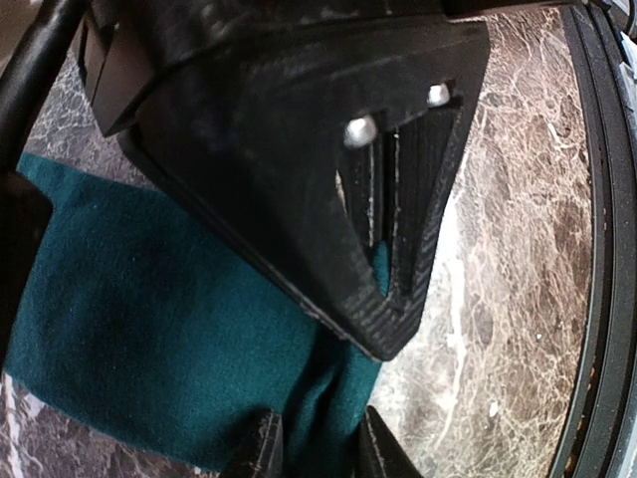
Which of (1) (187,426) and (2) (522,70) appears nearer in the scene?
(1) (187,426)

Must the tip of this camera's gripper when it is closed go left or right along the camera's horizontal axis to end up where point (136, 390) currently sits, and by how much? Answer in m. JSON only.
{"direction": "left", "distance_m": 0.056}

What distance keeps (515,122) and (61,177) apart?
198 millimetres

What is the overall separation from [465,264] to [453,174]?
0.058m

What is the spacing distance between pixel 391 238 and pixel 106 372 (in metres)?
0.094

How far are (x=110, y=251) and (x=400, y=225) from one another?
9.1cm

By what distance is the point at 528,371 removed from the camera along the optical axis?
10.6 cm

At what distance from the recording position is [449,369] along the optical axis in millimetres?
105

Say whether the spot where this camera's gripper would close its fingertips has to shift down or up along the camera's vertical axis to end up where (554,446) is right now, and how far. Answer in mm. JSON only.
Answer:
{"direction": "down", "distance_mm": 34}

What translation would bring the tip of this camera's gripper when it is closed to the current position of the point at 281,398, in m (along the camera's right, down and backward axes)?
(-0.011, -0.005, -0.002)

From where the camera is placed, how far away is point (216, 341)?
0.096 meters

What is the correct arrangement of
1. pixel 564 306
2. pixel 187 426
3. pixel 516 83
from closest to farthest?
pixel 187 426, pixel 564 306, pixel 516 83

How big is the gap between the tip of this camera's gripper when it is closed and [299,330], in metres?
0.027

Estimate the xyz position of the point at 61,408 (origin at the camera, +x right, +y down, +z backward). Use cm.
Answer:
(-8.7, 5.9, -8.7)

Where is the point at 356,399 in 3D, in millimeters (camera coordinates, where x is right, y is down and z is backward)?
(13, 44, -88)

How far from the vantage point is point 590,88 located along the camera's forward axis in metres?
0.151

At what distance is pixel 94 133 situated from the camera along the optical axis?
0.118 metres

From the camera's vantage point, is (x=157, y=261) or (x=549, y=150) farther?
(x=549, y=150)

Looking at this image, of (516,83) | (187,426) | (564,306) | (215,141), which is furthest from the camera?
(516,83)

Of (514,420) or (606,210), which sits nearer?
(514,420)

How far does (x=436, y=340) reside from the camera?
0.353ft

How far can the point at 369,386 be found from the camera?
0.090m

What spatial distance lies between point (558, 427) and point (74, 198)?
21.2 cm

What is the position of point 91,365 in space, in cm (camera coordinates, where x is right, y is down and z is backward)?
(-7.1, 4.0, -9.0)

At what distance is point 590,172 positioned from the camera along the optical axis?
133 mm

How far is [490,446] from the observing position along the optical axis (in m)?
0.098

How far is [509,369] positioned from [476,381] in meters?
0.015
